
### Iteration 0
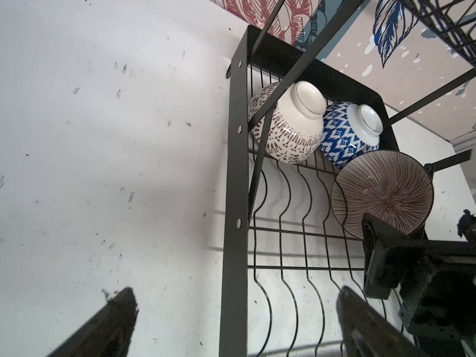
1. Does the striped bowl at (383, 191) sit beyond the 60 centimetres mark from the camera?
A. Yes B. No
B
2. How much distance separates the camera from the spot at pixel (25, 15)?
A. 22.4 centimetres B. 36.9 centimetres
A
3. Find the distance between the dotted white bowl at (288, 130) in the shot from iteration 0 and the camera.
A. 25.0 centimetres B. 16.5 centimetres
A

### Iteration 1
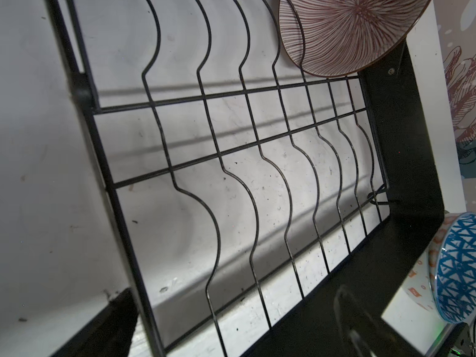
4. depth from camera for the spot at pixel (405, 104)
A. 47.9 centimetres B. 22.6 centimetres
B
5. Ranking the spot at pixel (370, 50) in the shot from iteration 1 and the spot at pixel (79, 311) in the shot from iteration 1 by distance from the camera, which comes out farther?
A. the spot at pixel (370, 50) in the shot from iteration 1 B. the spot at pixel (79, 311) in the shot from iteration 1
A
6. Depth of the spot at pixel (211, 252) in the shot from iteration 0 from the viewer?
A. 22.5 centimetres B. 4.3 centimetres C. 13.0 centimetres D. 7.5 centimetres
A
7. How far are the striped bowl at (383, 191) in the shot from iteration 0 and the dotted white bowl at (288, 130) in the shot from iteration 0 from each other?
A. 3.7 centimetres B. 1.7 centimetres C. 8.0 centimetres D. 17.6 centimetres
D
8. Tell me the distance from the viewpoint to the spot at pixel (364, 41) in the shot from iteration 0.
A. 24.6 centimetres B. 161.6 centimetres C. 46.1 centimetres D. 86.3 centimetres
C
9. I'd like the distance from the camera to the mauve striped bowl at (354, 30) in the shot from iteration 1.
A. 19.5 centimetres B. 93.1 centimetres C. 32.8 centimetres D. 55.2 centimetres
A
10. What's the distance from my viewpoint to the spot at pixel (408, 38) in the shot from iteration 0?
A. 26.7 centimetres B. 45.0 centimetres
B
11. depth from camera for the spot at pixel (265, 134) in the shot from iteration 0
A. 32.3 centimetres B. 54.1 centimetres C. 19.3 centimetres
C
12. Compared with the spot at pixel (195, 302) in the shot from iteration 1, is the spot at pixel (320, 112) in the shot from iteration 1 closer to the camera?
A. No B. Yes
A
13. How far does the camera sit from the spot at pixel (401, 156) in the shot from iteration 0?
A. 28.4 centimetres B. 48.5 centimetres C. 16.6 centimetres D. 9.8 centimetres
A
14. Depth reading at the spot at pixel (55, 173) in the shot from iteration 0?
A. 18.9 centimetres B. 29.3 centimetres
A
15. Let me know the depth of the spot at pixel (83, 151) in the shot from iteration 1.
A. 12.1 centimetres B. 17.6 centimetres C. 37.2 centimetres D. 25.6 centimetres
A
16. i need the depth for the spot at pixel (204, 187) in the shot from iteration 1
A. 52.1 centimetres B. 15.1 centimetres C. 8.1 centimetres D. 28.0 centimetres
B
